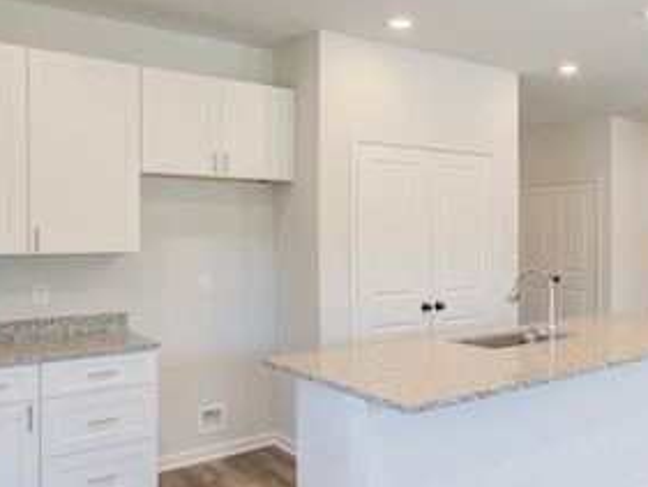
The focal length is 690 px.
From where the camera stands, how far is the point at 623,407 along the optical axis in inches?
130

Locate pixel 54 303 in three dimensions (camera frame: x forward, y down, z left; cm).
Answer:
(404, 32, 139)

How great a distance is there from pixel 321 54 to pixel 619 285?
420 centimetres

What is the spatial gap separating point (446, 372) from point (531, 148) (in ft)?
17.8

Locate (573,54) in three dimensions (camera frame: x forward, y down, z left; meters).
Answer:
(4.39, -1.28, -1.68)

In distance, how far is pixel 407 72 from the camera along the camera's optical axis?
14.6 feet

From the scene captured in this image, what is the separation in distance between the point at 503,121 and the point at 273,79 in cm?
168

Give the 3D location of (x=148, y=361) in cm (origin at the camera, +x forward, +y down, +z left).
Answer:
(366, 58, 83)

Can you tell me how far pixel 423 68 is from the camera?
4.52 metres

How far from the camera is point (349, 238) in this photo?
424 centimetres

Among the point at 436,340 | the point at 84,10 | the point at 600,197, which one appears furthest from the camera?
the point at 600,197

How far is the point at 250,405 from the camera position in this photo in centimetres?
464

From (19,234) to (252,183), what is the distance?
1.43 metres

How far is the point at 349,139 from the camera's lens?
4225 mm

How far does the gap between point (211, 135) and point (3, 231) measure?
3.77 ft

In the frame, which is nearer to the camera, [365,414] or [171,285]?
[365,414]

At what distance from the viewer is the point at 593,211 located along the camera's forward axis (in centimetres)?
673

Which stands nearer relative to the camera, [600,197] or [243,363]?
[243,363]

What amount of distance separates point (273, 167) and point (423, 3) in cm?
138

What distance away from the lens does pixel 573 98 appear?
19.1 ft

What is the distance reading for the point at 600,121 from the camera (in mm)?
6651

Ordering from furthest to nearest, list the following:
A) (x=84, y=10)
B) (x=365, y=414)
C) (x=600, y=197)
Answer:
(x=600, y=197)
(x=84, y=10)
(x=365, y=414)
